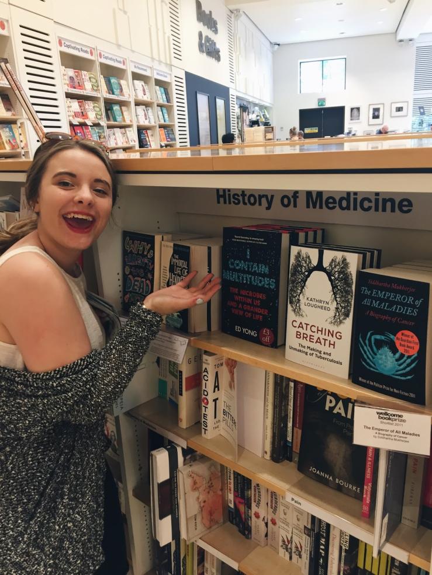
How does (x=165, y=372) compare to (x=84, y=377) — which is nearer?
(x=84, y=377)

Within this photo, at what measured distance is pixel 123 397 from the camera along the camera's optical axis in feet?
4.93

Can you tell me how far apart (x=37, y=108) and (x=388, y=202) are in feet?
14.5

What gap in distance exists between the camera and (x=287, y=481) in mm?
1162

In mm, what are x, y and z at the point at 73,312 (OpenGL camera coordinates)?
(-326, -58, -988)

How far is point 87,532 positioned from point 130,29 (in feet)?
20.7

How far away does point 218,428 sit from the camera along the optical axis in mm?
1389

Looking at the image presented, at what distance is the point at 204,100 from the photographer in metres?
8.18

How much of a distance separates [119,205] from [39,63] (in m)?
3.91

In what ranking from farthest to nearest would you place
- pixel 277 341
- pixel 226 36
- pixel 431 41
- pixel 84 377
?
1. pixel 431 41
2. pixel 226 36
3. pixel 277 341
4. pixel 84 377

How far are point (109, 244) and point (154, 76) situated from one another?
5.85 metres

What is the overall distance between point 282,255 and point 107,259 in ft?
2.18

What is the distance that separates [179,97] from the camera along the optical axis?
23.8 feet

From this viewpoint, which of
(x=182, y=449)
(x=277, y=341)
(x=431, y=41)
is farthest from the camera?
(x=431, y=41)

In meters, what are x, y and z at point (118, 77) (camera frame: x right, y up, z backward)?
(-1.33, 2.87, -5.89)

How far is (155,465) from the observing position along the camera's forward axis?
4.38ft

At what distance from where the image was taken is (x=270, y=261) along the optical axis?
1.10 metres

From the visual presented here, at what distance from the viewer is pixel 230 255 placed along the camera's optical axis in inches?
47.6

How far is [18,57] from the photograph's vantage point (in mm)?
4223

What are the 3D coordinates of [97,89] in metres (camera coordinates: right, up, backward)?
(-1.46, 2.45, -5.30)

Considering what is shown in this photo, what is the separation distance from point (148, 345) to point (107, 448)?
0.50m

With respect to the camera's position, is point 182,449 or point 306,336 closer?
point 306,336

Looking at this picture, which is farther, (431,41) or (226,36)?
(431,41)
